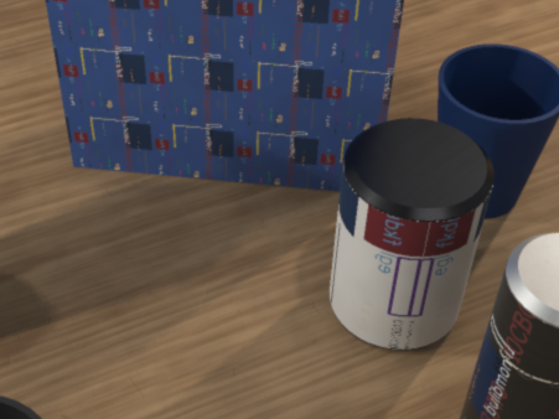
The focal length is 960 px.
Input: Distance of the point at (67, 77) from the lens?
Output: Around 574 millimeters
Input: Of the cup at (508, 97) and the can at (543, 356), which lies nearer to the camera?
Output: The can
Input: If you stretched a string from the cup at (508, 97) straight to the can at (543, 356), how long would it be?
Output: Around 246 millimeters
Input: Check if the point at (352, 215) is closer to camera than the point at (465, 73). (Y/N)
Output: Y
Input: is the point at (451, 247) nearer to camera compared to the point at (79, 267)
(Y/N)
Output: Y
